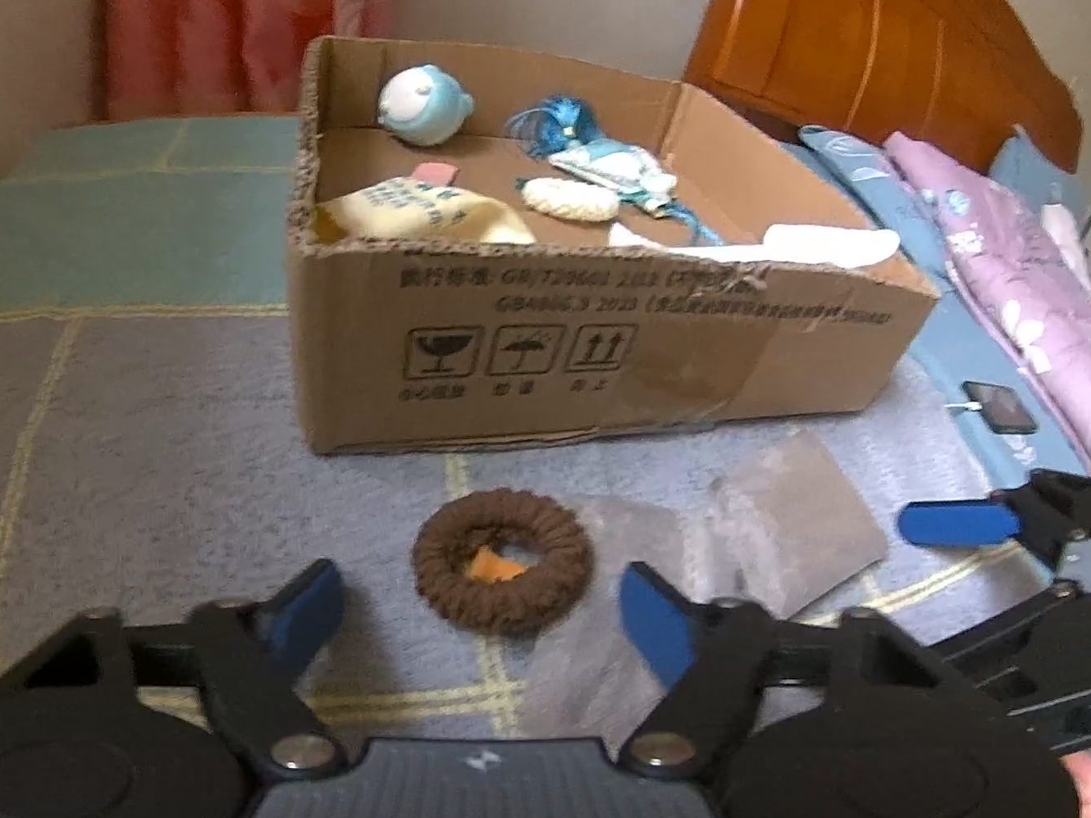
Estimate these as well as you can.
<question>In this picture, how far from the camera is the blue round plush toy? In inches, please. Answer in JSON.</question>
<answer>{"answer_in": 11.6}</answer>
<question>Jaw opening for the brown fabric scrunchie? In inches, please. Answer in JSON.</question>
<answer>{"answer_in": 1.9}</answer>
